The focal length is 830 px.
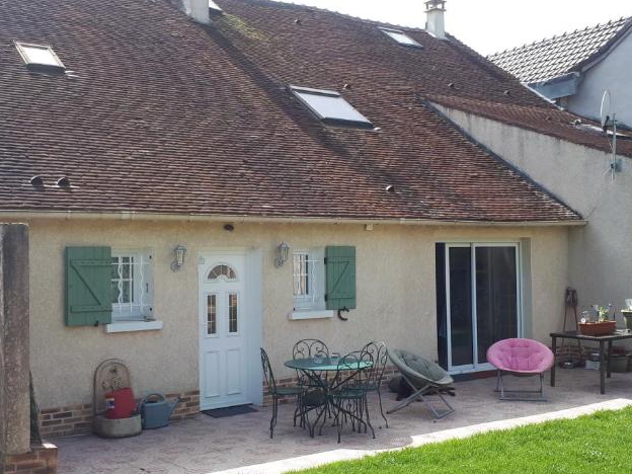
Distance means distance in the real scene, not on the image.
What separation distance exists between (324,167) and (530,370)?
14.1 ft

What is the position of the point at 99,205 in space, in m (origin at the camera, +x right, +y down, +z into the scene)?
(-2.53, -0.37, 9.56)

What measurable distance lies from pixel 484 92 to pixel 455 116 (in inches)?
118

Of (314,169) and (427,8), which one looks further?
(427,8)

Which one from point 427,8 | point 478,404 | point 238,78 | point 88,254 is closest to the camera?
point 88,254

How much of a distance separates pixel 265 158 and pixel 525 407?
5104 mm

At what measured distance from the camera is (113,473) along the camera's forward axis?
7930 mm

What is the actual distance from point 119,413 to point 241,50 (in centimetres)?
850

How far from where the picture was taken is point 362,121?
15075 millimetres

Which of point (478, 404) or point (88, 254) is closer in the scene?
point (88, 254)

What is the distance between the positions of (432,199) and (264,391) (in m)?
4.18

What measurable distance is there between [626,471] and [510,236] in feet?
23.7

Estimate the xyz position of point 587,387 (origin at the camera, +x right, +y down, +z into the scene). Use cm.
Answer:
(416, 231, 1282)

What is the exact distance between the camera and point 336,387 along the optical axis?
989cm

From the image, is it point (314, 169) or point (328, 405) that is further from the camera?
point (314, 169)

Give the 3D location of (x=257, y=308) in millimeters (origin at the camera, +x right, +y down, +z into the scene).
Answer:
(-807, 986, 11344)

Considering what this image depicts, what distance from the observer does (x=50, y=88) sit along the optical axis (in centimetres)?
1161

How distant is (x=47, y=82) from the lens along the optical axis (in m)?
11.7

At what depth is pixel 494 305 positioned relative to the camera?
47.1 feet

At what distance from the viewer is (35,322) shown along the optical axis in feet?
30.8

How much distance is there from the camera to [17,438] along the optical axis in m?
6.85

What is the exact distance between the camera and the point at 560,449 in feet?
27.9

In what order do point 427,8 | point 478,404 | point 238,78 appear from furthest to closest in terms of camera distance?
point 427,8
point 238,78
point 478,404
